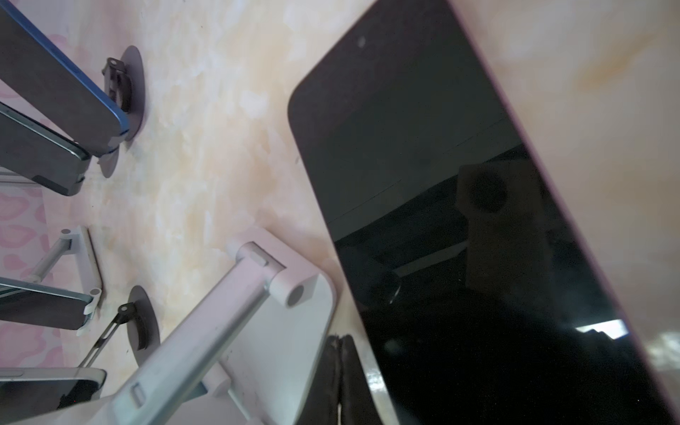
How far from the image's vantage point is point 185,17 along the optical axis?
0.17 metres

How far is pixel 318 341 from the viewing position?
0.11 m

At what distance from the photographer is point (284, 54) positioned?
122mm

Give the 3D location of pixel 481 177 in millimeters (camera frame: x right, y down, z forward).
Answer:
(41, -9, 68)

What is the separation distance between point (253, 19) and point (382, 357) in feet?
0.56

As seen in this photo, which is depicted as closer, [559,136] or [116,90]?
[559,136]

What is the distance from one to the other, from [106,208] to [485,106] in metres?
0.41

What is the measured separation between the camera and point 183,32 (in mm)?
176

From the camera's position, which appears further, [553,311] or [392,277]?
[392,277]

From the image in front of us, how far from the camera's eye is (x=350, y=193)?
0.09m

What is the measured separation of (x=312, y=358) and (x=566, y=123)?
0.13 metres

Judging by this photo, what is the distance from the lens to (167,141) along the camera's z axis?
0.651ft

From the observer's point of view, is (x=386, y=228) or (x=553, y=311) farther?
(x=386, y=228)

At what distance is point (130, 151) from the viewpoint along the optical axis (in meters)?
0.25

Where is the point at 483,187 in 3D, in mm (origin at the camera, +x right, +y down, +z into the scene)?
(41, -7, 68)

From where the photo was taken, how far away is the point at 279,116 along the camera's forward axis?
0.12 metres

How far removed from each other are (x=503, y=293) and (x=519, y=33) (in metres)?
0.07

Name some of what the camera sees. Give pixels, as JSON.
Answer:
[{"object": "white stand", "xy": [258, 312]}]
